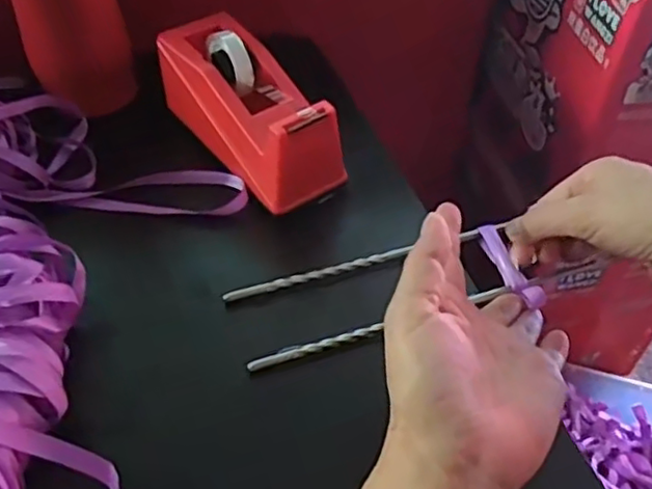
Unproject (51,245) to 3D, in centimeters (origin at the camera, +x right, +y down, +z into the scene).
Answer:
(-16.3, 0.1, 39.7)

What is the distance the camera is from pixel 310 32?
22.93 inches

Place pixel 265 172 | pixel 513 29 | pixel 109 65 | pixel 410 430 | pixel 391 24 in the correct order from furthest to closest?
pixel 513 29 → pixel 391 24 → pixel 109 65 → pixel 265 172 → pixel 410 430

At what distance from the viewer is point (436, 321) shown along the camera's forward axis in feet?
0.934

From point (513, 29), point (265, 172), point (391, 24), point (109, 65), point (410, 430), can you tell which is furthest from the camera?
point (513, 29)

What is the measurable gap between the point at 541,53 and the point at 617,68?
118mm

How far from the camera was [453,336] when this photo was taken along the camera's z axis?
0.284 meters

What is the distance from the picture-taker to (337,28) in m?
0.576

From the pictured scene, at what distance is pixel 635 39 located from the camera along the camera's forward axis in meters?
0.487

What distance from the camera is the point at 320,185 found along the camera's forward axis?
43.4 centimetres

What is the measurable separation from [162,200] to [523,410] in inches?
11.05

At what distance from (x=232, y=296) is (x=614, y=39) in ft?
1.135

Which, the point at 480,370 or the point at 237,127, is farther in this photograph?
the point at 237,127

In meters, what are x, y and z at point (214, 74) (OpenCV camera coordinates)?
(-0.074, -0.113, 0.443)

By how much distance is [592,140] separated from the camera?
1.773ft

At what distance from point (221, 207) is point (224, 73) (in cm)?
8.9

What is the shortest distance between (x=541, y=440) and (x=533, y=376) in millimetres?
32

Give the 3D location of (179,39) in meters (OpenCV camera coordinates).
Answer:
(-0.103, -0.144, 0.469)

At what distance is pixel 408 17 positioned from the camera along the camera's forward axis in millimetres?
571

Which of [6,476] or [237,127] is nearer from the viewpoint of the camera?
[6,476]

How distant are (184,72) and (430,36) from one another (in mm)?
233

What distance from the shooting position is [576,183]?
1.270ft

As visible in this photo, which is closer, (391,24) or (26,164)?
(26,164)
